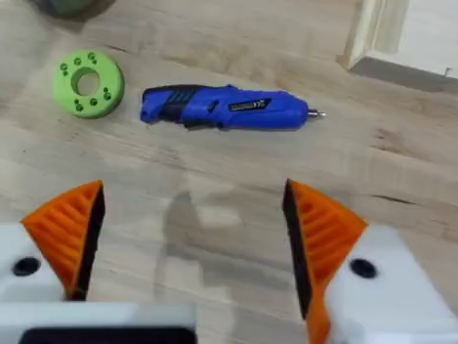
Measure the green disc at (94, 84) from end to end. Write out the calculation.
True size ≈ 9.0 cm
Edge pixels: (53, 84), (123, 84)
Size in the image = 123 − 53 = 70 px
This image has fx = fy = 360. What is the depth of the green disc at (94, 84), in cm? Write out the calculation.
Depth = focal length × true size ÷ size in the image = 360 × 9.0 ÷ 70 = 46.3 cm
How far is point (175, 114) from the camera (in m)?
0.438
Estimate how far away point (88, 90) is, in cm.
47.3
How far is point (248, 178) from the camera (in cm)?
45.9
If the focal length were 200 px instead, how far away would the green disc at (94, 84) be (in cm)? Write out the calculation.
Depth = focal length × true size ÷ size in the image = 200 × 9.0 ÷ 70 = 25.7 cm
